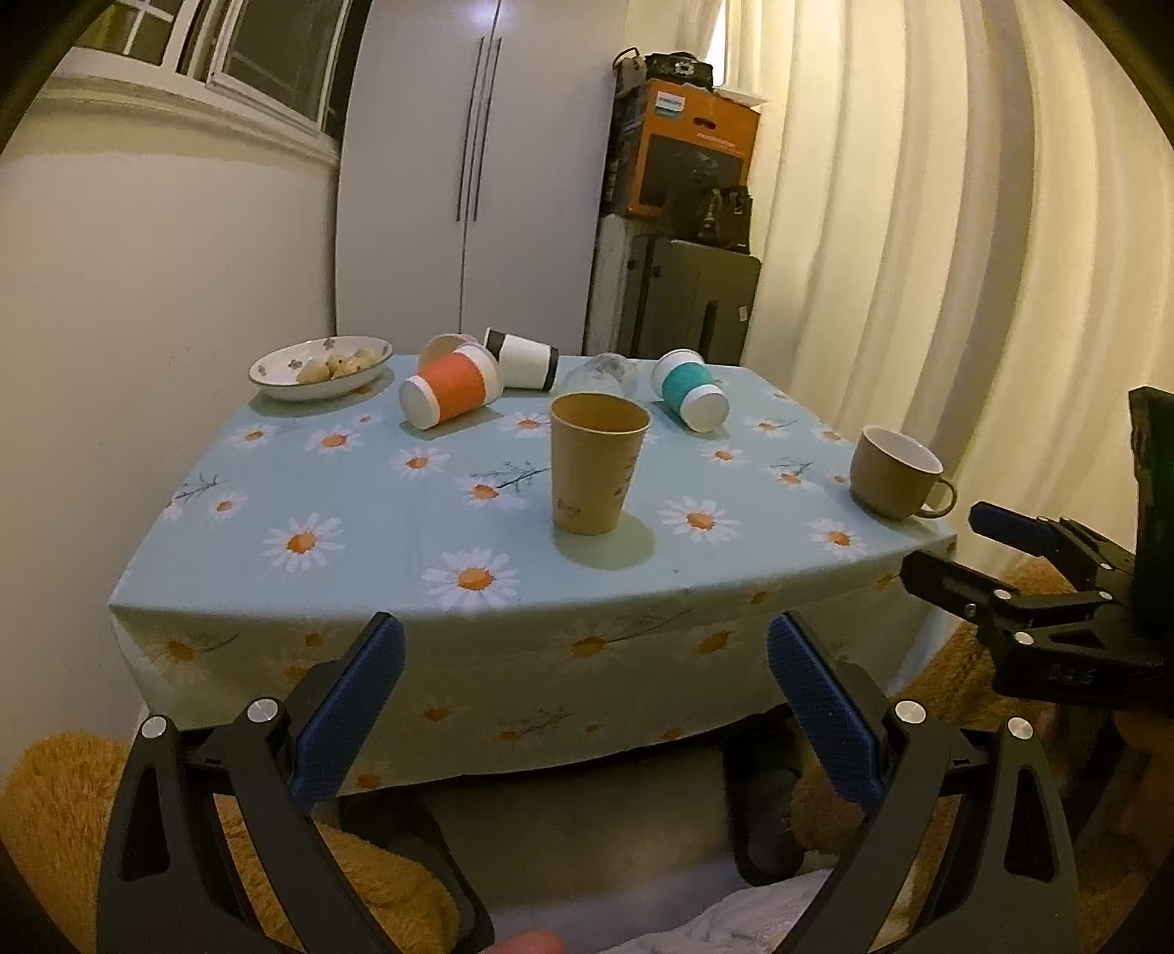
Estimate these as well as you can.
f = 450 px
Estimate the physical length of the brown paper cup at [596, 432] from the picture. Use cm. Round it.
around 10 centimetres
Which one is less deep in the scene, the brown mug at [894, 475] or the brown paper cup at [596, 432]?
the brown paper cup
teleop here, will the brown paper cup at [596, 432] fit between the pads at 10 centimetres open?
yes
